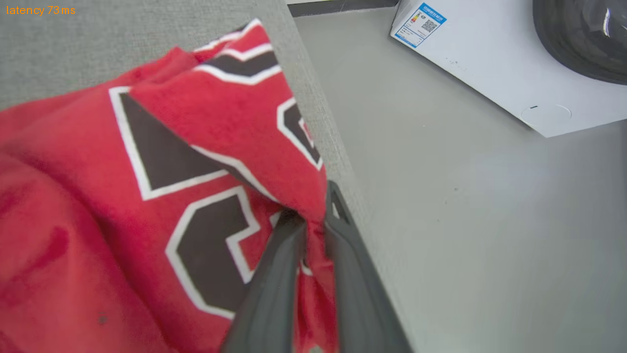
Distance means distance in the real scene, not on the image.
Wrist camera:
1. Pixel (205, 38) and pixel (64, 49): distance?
2.9 inches
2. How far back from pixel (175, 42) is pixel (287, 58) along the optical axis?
1.2 inches
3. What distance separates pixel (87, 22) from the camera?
5.0 inches
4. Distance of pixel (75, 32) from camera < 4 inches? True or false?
False
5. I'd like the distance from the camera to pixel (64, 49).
4.7 inches
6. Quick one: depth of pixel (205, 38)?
5.9 inches
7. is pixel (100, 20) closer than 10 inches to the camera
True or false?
True
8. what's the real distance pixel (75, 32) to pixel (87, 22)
0.4 inches
